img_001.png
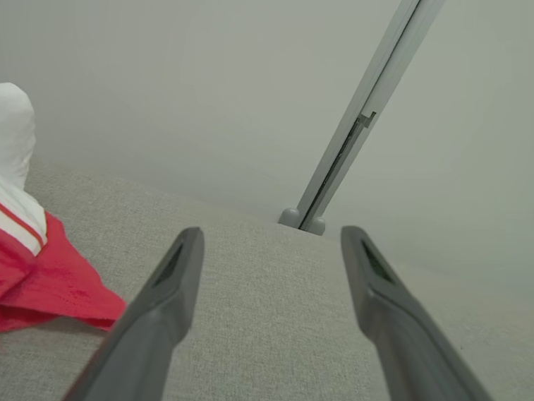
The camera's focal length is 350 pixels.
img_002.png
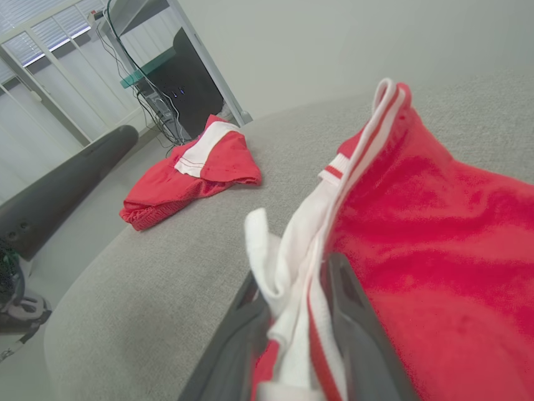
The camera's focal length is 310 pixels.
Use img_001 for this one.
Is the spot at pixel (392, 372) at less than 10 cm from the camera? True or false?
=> true
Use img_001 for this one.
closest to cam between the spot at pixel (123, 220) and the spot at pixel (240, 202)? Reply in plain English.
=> the spot at pixel (123, 220)
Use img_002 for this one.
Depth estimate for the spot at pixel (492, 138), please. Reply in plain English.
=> Approximately 21.0 cm.
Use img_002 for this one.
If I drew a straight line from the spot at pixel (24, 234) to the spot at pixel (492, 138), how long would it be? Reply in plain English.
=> Straight line: 28.0 cm.
